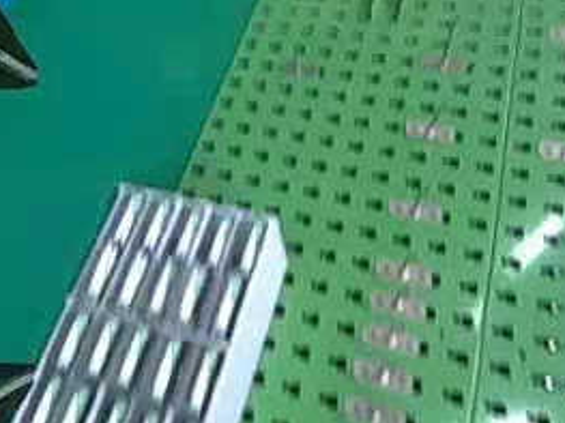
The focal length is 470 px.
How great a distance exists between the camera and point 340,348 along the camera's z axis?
0.64 m

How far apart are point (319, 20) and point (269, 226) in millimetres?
544

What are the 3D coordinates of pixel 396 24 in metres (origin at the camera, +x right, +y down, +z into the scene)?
(0.211, -0.351, 0.899)

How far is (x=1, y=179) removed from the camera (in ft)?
1.37

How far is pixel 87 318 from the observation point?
1.714ft

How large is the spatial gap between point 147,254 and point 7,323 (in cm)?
16.8

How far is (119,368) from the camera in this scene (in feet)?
1.59

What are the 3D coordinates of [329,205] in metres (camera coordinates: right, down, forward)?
(0.072, -0.010, 0.738)

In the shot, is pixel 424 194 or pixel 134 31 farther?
pixel 424 194

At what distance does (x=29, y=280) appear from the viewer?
1.578ft

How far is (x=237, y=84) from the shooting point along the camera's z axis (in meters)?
0.89

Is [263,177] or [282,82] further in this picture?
[282,82]

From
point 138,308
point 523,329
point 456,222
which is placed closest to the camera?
point 138,308

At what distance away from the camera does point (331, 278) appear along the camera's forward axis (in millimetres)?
684

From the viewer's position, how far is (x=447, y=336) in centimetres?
63.1

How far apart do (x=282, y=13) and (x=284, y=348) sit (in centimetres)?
66.2

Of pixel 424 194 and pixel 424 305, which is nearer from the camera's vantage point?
pixel 424 305

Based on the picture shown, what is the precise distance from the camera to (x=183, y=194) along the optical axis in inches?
30.50

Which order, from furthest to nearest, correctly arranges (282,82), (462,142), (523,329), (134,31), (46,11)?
(282,82) > (462,142) > (523,329) > (134,31) > (46,11)

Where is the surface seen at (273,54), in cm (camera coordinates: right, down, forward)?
(-1.9, -29.9, 89.6)

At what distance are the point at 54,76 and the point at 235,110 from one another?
1.364 ft

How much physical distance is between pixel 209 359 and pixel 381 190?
400mm

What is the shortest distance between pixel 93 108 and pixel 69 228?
14.3 cm
